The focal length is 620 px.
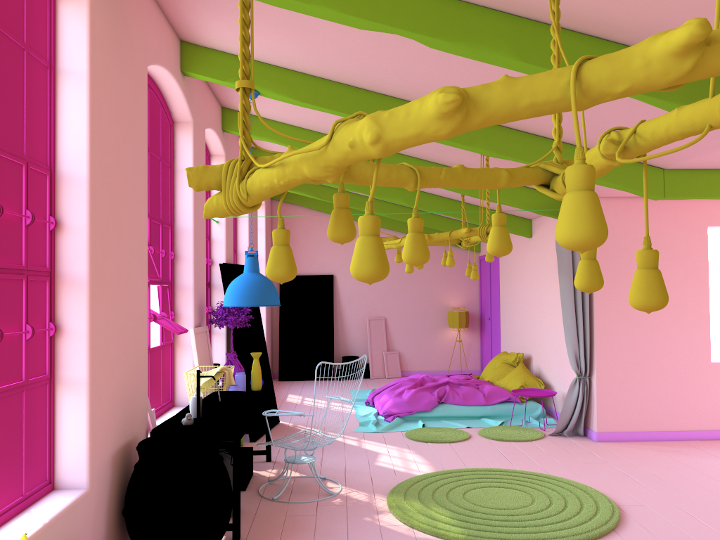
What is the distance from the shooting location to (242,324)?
21.1ft

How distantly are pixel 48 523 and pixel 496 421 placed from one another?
637 cm

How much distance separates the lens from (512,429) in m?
8.00

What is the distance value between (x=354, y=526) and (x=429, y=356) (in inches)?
345

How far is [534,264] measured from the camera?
9.73 m

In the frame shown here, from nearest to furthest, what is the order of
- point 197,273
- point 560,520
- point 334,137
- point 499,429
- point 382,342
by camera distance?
point 334,137 < point 560,520 < point 197,273 < point 499,429 < point 382,342

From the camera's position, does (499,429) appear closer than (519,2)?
No

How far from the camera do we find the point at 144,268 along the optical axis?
4574 millimetres

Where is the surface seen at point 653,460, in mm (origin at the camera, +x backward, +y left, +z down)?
(-6587, -3101, 1941)

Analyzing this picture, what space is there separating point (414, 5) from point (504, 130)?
7.57 feet

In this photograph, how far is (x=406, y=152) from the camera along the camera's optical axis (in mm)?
7664

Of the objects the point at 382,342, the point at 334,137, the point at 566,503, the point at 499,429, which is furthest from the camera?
the point at 382,342

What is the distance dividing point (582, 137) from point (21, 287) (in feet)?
15.0

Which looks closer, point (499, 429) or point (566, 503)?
point (566, 503)

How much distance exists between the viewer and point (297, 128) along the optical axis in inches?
305

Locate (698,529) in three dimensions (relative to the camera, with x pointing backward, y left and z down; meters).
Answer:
(-4.68, -2.54, 1.90)

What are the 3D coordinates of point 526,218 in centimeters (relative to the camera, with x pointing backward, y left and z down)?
(-981, -263, -93)

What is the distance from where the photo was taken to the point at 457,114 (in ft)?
4.37

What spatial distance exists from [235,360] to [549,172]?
4.64m

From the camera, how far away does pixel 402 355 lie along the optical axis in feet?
44.0

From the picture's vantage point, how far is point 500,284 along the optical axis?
38.7 feet

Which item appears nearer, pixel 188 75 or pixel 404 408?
pixel 188 75

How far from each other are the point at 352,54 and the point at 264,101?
2.26 m
